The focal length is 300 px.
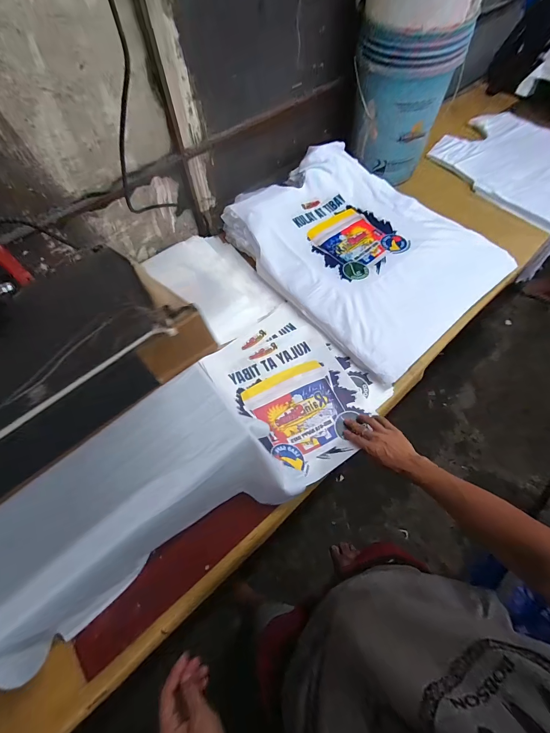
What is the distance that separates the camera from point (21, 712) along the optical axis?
1.590 ft

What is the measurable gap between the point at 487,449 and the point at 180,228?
4.981 ft

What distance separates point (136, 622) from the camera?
20.48 inches

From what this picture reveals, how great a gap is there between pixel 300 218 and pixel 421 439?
1.044 m

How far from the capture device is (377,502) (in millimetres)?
1307

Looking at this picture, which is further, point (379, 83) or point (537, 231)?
point (537, 231)

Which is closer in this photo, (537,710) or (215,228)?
(537,710)

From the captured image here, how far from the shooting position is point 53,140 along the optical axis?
589 mm

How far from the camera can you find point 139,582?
1.777ft

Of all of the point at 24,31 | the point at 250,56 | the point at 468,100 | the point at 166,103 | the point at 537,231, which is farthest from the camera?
the point at 468,100

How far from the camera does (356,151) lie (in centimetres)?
101.8

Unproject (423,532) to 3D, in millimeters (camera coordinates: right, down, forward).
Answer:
(605, 676, 1203)

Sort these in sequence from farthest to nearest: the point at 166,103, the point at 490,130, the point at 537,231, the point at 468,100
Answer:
the point at 468,100
the point at 490,130
the point at 537,231
the point at 166,103

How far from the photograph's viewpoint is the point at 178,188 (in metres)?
0.825

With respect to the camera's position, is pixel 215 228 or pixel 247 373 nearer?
pixel 247 373

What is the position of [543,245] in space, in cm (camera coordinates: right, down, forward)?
(88.2, -39.9, 97.2)

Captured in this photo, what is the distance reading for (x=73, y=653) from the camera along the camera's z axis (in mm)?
503

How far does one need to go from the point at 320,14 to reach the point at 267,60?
201 millimetres

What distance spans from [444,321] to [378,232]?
349mm

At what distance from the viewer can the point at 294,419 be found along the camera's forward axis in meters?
0.674

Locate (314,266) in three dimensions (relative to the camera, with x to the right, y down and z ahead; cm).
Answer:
(10.9, -27.6, 81.4)

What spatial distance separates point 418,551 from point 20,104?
1730 mm

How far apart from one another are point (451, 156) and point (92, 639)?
171.3 centimetres
